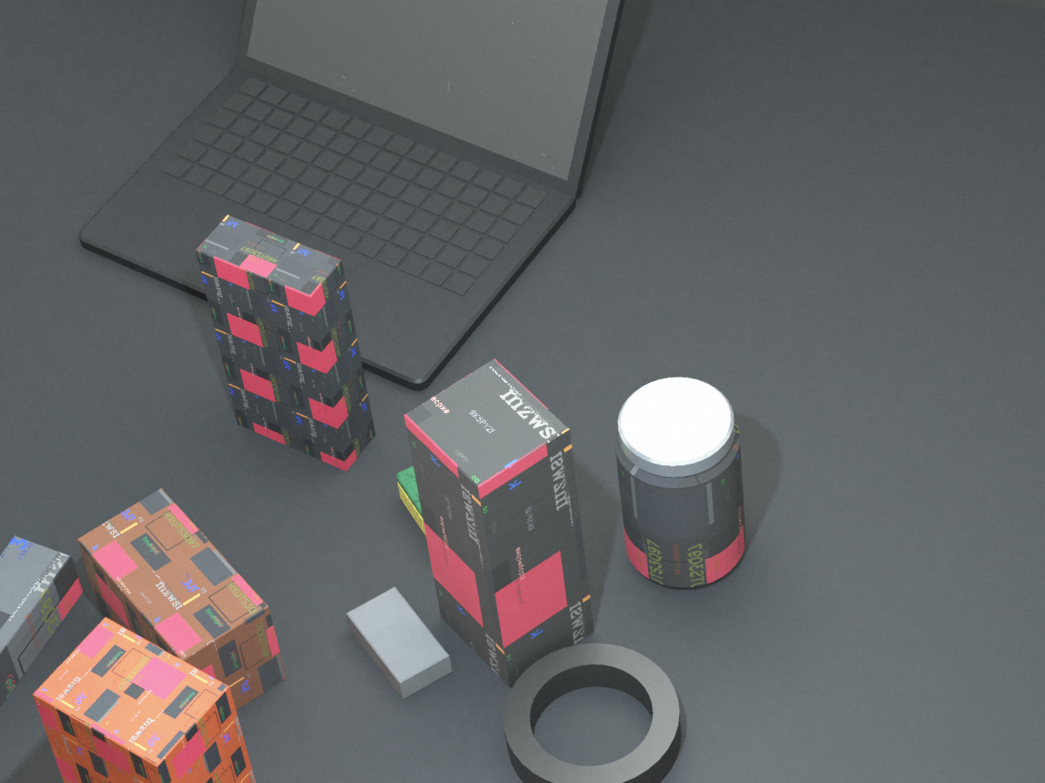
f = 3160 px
sensor-to-point at x=561, y=50 distance - 2.2m
the laptop at x=384, y=157 to the point at x=923, y=32 dist - 0.4m
farther one between the jar at x=680, y=482 and the laptop at x=384, y=157 - the laptop
depth to the block at x=399, y=642 - 2.0m
the point at x=943, y=494 observed depth - 2.1m
depth separation the point at x=159, y=720 to the point at x=923, y=32 - 0.6m
the point at x=427, y=385 z-depth - 2.2m
